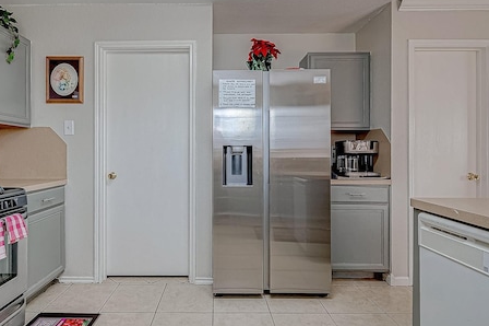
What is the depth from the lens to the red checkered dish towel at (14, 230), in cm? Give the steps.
Opposite edges: (13, 214), (18, 241)
Actual size across the line of sight ~ 16.6 cm
Apparent size = sqrt((18 - 13)**2 + (241 - 214)**2) = 27 px
Focal length ~ 310 px
Distance from the camera = focal length * actual size / apparent size = 310 * 16.6 / 27 = 190.6 cm
